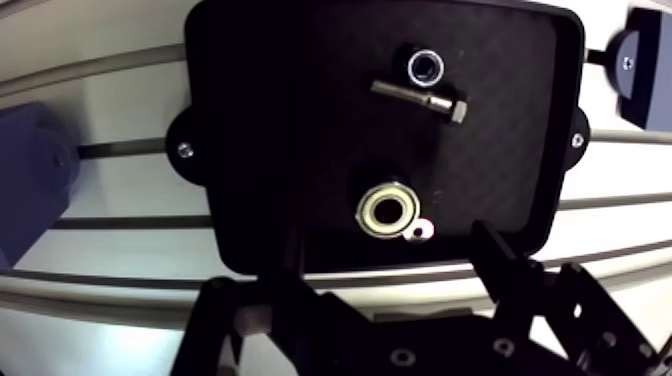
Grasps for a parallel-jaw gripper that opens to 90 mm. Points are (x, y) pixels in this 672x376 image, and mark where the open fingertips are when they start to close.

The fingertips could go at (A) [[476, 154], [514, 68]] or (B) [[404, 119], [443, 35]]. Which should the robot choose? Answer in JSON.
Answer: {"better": "B", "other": "misses"}

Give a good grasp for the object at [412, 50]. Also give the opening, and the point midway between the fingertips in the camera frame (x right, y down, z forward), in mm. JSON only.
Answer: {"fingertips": [[404, 121], [439, 30]], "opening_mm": 49, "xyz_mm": [48, -55, 174]}

